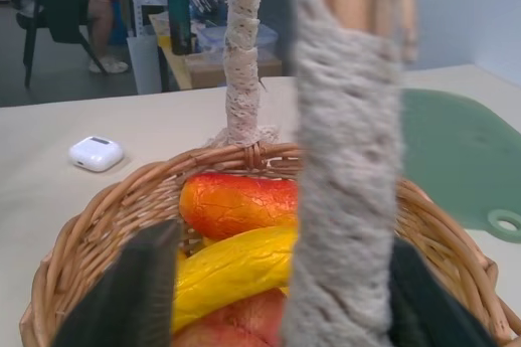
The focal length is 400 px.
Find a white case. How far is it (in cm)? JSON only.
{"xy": [97, 153], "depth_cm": 42.8}
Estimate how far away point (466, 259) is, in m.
0.186
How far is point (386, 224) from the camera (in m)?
0.064
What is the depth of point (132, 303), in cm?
6.9
